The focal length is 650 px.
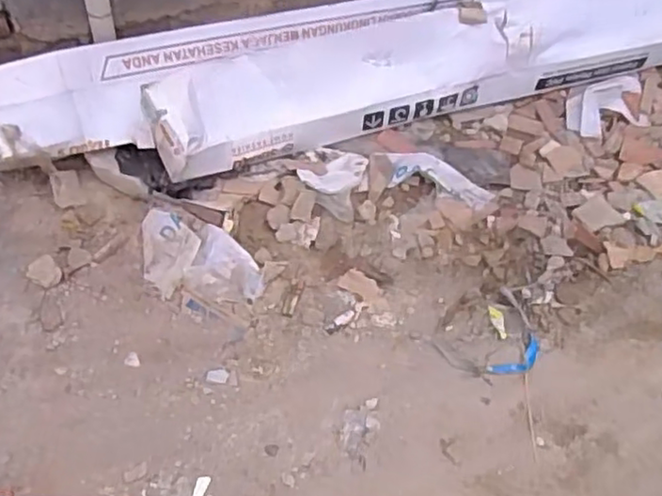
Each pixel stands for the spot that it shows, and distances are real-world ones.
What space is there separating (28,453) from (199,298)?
1.743ft

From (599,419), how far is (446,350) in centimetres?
41.7

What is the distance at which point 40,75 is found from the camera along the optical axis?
160.3 centimetres

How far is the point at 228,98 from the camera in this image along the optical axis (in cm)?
181.7

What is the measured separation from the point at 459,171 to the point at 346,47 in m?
0.491

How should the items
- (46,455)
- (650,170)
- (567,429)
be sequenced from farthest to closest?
(650,170) > (567,429) > (46,455)

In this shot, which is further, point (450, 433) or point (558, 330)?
point (558, 330)

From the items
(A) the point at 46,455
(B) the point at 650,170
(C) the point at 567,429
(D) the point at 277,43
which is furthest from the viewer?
(B) the point at 650,170

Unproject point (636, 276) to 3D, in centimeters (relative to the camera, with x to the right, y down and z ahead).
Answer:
(86.7, 8.2, 183.0)

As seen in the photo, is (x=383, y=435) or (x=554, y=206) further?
(x=554, y=206)

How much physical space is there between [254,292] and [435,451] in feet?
2.003

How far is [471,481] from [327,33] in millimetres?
1247

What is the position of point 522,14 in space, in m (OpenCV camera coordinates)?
(0.585, -0.713, 2.012)

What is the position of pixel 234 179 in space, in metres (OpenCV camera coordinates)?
(-0.273, -0.192, 1.839)

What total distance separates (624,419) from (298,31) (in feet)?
4.408

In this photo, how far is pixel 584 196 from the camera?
6.497 ft

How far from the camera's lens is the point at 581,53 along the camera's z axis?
6.933 feet

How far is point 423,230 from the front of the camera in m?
1.874

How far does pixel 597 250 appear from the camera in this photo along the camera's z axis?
6.156 feet

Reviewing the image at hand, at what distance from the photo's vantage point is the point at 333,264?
5.786 feet

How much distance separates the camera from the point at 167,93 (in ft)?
5.709

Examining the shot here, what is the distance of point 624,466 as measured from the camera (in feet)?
5.095

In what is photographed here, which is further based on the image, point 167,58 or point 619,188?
point 619,188
